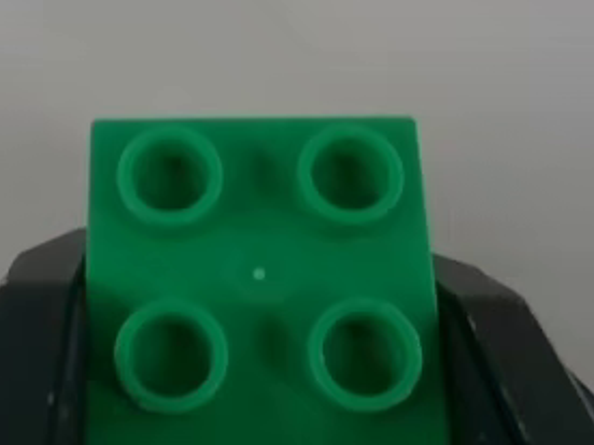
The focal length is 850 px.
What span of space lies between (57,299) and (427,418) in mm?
34

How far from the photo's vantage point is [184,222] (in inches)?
3.04

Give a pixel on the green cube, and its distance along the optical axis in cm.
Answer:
(261, 289), 7.8 cm

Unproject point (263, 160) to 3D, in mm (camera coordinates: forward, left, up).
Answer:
(81, 3, 6)

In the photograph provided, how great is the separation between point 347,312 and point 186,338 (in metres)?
0.01

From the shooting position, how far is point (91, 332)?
7.5 centimetres

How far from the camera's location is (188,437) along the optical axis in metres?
0.07

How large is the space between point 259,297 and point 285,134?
16mm

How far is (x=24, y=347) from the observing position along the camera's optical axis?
6.6 cm

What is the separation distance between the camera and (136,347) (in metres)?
0.07

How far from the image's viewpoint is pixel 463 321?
76 mm

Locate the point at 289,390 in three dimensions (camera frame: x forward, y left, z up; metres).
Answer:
(0.077, 0.001, -0.015)

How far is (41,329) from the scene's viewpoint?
0.07 meters

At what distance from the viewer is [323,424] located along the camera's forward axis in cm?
7.6
